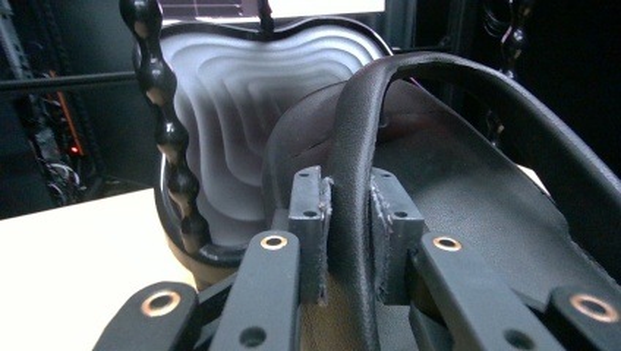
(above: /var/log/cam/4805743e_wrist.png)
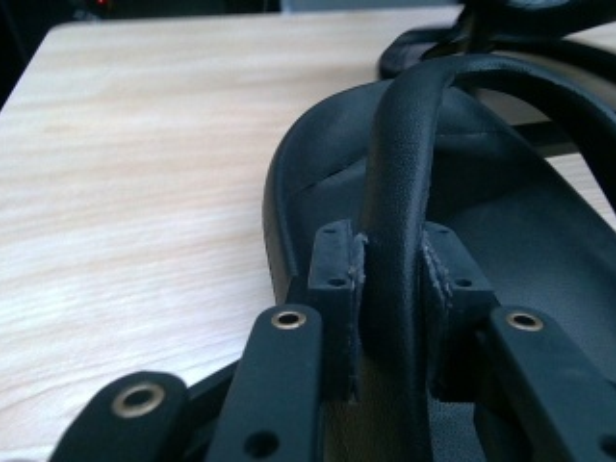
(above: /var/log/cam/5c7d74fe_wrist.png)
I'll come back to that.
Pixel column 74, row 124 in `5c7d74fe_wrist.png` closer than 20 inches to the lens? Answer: yes
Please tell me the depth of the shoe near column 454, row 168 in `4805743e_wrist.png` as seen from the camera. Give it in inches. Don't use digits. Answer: nine inches
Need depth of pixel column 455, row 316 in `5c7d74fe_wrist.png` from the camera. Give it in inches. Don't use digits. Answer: three inches
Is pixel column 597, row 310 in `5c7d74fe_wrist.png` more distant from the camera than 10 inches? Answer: no
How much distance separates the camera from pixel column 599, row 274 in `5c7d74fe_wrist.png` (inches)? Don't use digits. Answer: seven inches
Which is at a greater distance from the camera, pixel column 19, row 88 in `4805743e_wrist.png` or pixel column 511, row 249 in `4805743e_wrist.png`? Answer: pixel column 19, row 88 in `4805743e_wrist.png`
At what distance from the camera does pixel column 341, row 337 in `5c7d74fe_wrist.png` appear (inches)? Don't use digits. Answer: three inches
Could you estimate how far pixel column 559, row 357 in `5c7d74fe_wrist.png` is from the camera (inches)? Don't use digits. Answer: two inches
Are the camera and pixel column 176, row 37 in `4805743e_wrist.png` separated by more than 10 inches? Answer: yes
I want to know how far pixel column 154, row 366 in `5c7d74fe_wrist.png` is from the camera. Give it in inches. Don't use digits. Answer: seven inches
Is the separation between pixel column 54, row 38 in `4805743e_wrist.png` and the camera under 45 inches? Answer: no
